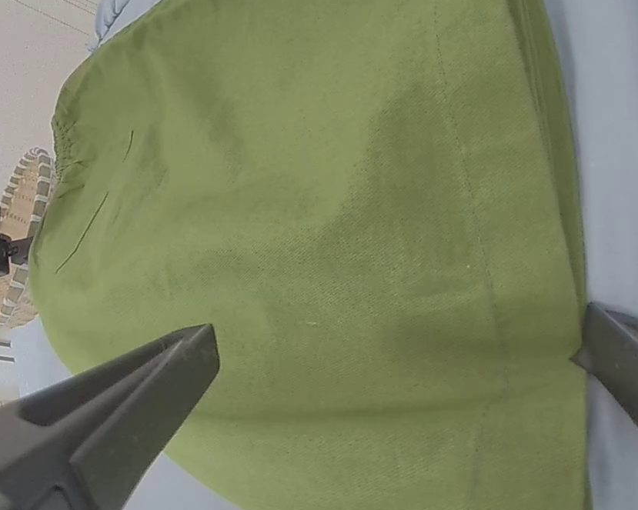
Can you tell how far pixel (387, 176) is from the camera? 9.9 centimeters
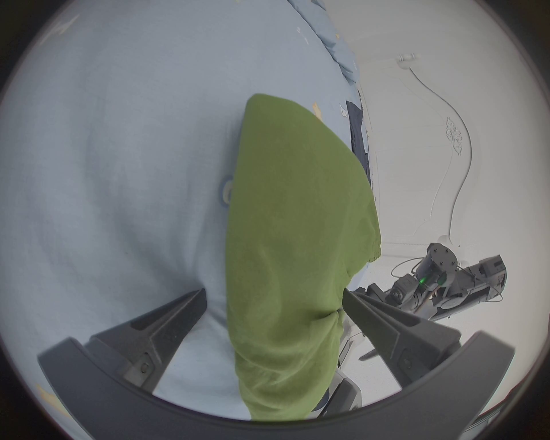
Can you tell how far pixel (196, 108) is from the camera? 7.1 centimeters
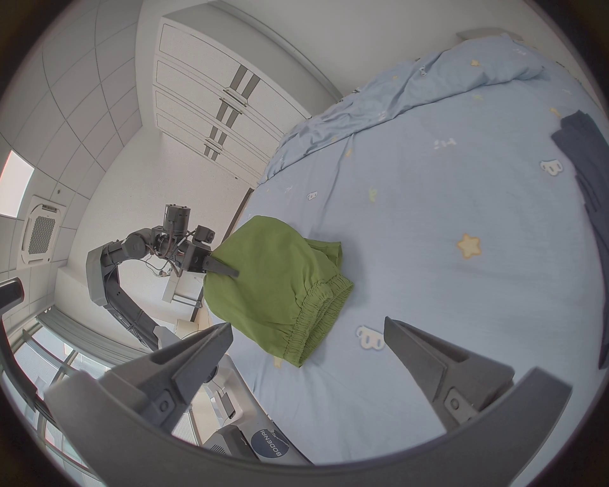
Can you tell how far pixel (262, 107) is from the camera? 106.8 centimeters
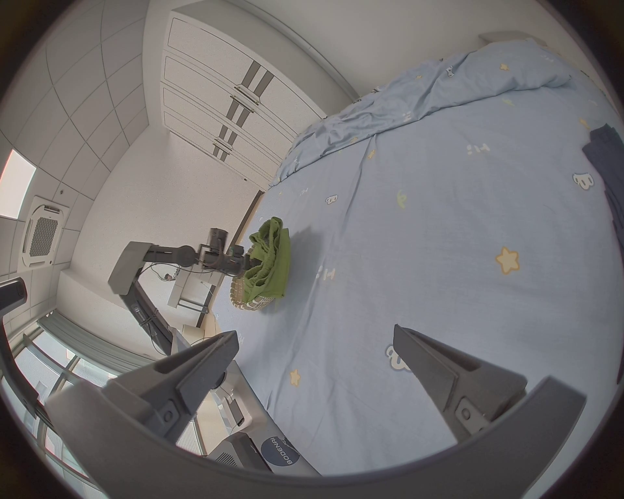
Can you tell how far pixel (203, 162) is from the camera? 277.7 centimeters
